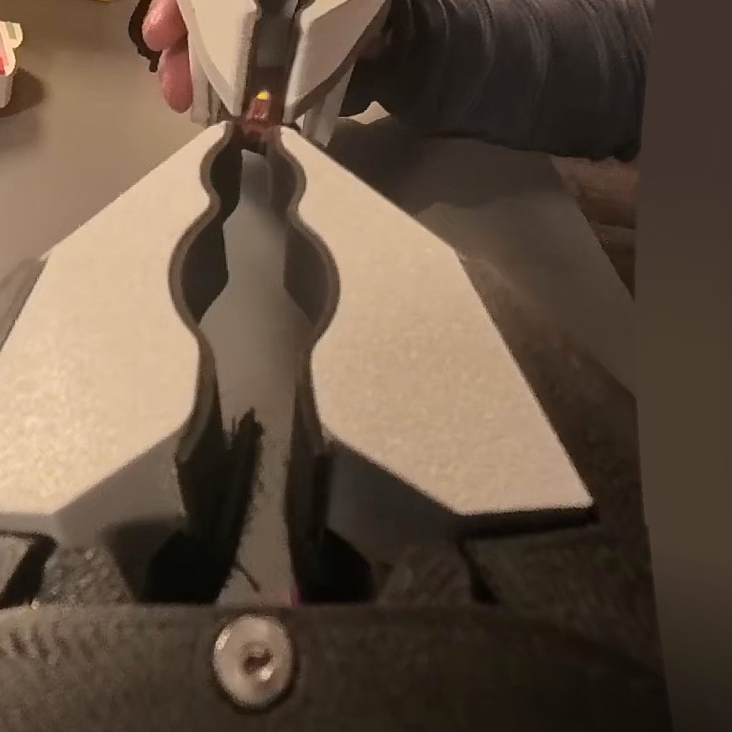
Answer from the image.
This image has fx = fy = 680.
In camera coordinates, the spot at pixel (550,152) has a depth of 39 centimeters.
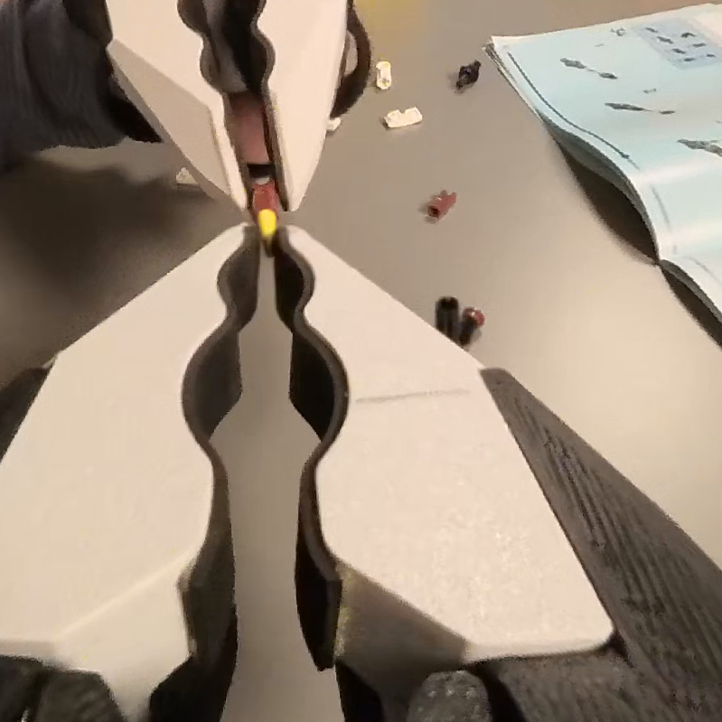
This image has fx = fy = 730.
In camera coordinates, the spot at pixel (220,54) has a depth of 22 centimeters.
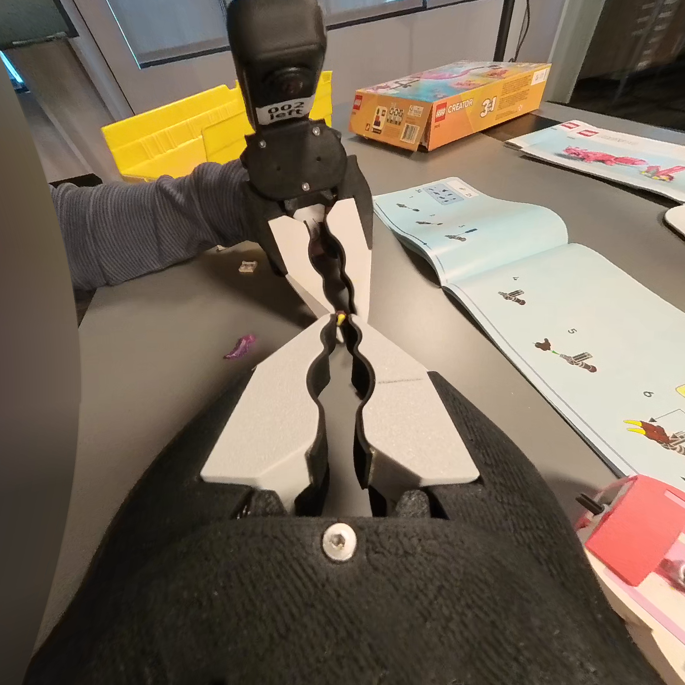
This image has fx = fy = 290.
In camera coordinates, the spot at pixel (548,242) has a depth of 26 centimeters.
